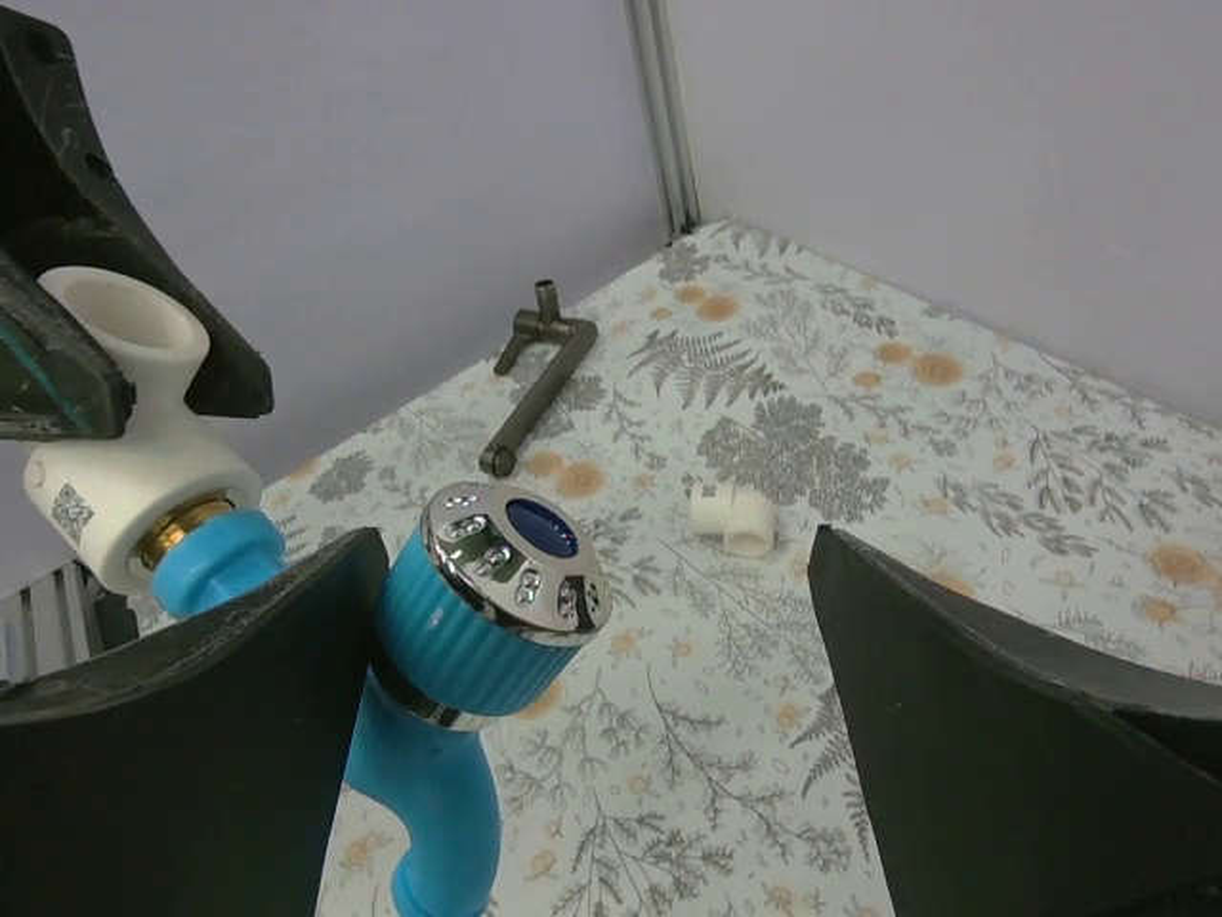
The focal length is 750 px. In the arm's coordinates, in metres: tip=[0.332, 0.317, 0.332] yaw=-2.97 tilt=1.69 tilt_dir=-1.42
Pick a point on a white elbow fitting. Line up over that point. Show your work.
White elbow fitting: at (138, 459)
Spot straight below the gripper: below the picture
Error right in the picture ~ -0.089 m
Error up in the picture ~ 0.013 m
Picture right, in the arm's axes = (cos(yaw), sin(yaw)) = (cos(-2.97), sin(-2.97)) = (-0.985, -0.171)
Picture up, in the arm's axes = (-sin(yaw), cos(yaw)) = (0.171, -0.985)
Move = error right * picture right + error up * picture up = -0.089 * (-0.985, -0.171) + 0.013 * (0.171, -0.985) = (0.090, 0.002) m
Goal = tip + move = (0.332, 0.317) + (0.090, 0.002) = (0.422, 0.319) m
Distance to move = sqrt(0.090**2 + 0.002**2) = 0.090 m
Lined up before the move (within 0.02 m)? 0.090 >= 0.02, so no
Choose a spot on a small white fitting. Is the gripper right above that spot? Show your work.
Small white fitting: at (736, 518)
Spot straight below the gripper: below the picture
Error right in the picture ~ 0.038 m
Error up in the picture ~ 0.244 m
Picture right, in the arm's axes = (cos(yaw), sin(yaw)) = (cos(-2.97), sin(-2.97)) = (-0.985, -0.171)
Picture up, in the arm's axes = (-sin(yaw), cos(yaw)) = (0.171, -0.985)
Move = error right * picture right + error up * picture up = 0.038 * (-0.985, -0.171) + 0.244 * (0.171, -0.985) = (0.004, -0.247) m
Goal = tip + move = (0.332, 0.317) + (0.004, -0.247) = (0.336, 0.070) m
Distance to move = sqrt(0.004**2 + (-0.247)**2) = 0.247 m
Lined up (within 0.02 m)? 0.247 >= 0.02, so no
